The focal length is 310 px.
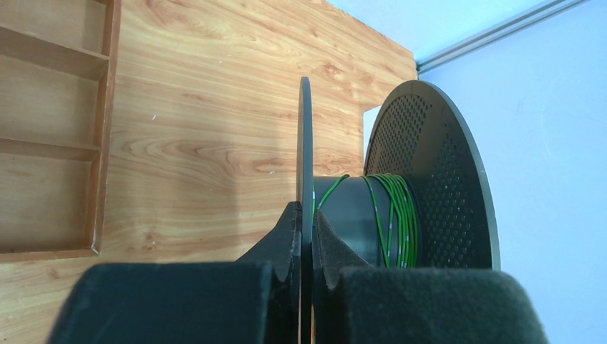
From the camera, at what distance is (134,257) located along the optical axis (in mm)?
300

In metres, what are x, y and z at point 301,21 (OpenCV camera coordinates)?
(-0.013, -0.272, 0.544)

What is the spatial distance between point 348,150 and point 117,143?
0.372m

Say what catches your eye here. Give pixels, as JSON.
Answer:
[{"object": "spool flange", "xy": [306, 143]}]

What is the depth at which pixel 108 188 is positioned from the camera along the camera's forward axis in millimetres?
296

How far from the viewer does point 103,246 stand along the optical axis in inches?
11.19

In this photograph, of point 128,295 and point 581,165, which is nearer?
point 128,295

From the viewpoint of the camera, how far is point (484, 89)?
2.597 ft

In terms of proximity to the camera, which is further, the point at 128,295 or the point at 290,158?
the point at 290,158

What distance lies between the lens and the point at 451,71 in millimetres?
854

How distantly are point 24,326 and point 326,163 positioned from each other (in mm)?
400

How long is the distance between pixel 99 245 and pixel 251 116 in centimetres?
24.9

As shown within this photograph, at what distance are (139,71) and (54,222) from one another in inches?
6.90

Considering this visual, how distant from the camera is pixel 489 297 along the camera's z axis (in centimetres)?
3.2

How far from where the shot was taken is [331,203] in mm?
168

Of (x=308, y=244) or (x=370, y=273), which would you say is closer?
(x=370, y=273)

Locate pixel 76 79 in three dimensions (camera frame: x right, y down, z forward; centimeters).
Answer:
(-22.2, -9.2, 29.2)

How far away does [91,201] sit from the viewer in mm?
266
